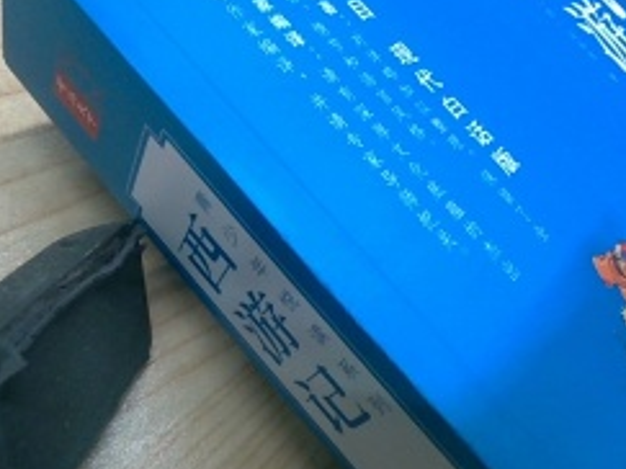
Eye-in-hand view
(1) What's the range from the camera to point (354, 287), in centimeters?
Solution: 7.1
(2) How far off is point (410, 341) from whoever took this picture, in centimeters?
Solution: 7.1
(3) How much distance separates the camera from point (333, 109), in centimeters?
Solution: 8.4
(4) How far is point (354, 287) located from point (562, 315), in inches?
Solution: 1.4
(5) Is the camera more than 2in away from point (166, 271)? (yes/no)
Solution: yes
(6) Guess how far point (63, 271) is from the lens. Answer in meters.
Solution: 0.070
